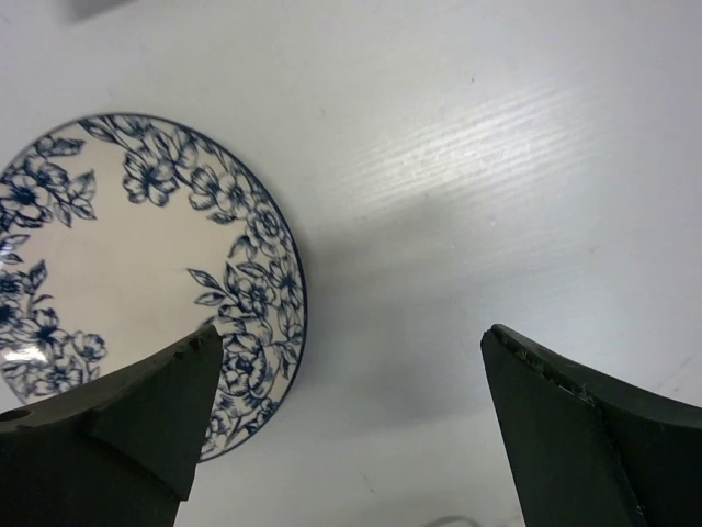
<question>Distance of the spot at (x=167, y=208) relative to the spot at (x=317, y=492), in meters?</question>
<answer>About 0.206 metres</answer>
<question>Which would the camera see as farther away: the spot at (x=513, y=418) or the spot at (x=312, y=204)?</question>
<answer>The spot at (x=312, y=204)</answer>
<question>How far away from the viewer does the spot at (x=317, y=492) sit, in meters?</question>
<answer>About 0.283 metres</answer>
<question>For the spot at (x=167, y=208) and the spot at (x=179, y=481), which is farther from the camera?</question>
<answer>The spot at (x=167, y=208)</answer>
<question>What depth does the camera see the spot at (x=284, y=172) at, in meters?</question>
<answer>About 0.251 metres</answer>
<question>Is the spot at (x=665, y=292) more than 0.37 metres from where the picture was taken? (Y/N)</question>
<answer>N</answer>
